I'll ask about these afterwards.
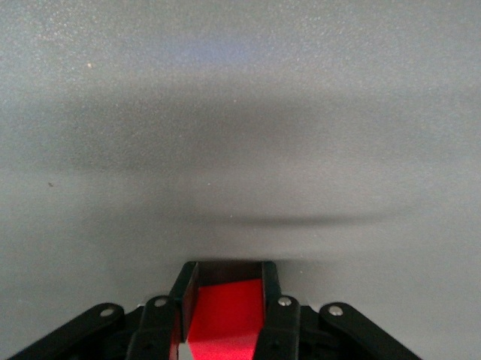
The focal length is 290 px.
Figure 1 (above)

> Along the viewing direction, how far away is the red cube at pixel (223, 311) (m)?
The picture puts the red cube at pixel (223, 311) at a depth of 0.136 m.
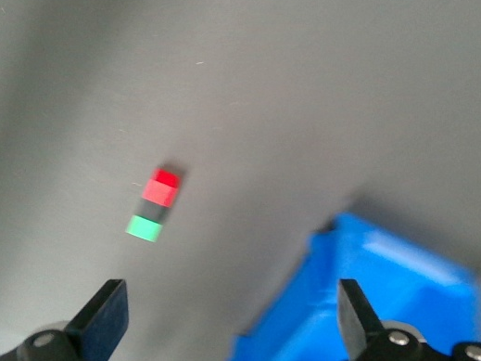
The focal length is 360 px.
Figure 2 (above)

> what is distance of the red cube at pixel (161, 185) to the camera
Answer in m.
From where the picture was taken, the red cube at pixel (161, 185) is about 0.491 m away.
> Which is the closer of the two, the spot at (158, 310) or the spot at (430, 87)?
Between the spot at (430, 87) and the spot at (158, 310), the nearer to the camera turns out to be the spot at (430, 87).
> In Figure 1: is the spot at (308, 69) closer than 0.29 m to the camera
Yes
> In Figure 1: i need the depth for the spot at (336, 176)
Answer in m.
The spot at (336, 176) lies at roughly 0.132 m from the camera.
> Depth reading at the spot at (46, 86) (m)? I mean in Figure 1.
In camera coordinates, the spot at (46, 86) has a depth of 0.120 m.
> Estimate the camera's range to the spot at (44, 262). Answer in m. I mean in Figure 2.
From where the picture was taken, the spot at (44, 262) is about 0.561 m away.
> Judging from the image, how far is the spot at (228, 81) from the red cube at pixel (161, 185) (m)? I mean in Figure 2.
The distance separating the spot at (228, 81) and the red cube at pixel (161, 185) is roughly 0.168 m.
